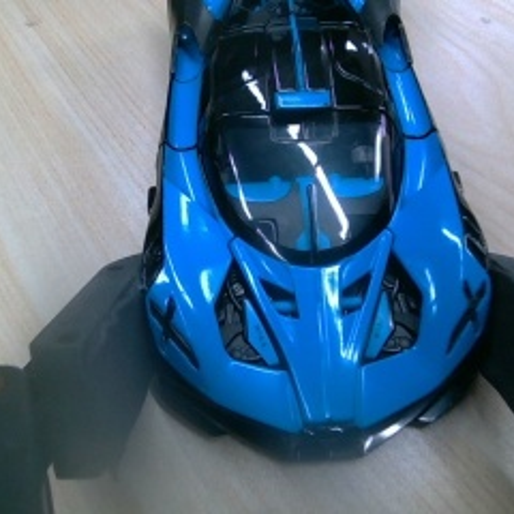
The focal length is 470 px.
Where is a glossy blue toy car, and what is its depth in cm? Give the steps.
Position in the image: (315, 275)
Endpoints: (148, 229), (478, 229)
Apparent size = 478 - 148 = 330 px
Real size ≈ 5.9 cm
Distance from the camera = focal length · real size / apparent size = 470 · 5.9 / 330 = 8.4 cm
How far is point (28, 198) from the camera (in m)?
0.126
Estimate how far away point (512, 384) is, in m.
0.077
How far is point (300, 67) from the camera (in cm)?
8.9
